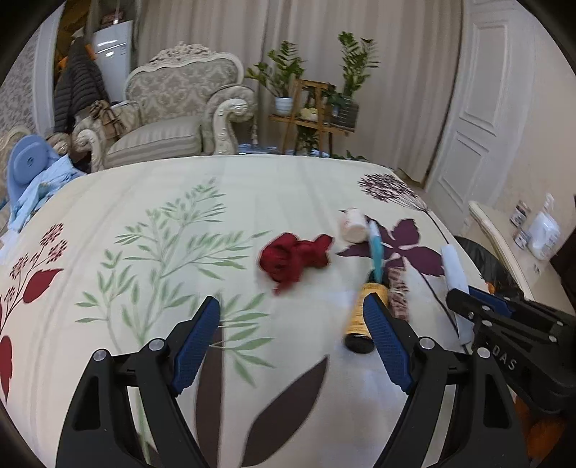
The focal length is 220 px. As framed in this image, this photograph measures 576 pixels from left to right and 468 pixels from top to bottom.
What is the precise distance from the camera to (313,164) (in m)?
0.357

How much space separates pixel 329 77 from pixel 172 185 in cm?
174.1

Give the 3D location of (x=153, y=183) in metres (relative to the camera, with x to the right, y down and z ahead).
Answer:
(-0.210, -0.090, 0.281)

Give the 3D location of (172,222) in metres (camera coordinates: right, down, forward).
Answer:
(-0.129, -0.021, 0.215)

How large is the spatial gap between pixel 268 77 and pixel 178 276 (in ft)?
4.580

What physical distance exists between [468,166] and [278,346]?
1.748 meters

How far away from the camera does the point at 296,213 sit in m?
0.245

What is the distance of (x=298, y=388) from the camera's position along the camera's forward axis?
11.2cm

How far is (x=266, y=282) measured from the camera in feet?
0.561

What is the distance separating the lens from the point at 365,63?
969mm

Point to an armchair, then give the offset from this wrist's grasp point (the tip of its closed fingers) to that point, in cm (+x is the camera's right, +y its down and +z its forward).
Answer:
(172,108), offset (-93.0, -108.5, 118.5)

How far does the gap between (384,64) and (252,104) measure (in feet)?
3.872

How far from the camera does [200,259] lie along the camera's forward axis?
0.182 m

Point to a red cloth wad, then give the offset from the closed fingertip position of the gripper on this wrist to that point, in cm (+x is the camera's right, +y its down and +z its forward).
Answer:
[292,257], offset (0.1, -2.3, 3.2)

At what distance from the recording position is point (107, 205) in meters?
0.230

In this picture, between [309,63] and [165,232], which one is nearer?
[165,232]

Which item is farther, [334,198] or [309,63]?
[309,63]

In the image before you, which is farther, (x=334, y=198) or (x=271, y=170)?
(x=271, y=170)

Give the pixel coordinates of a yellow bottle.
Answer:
(361, 317)

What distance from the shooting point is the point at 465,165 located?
3.862 feet
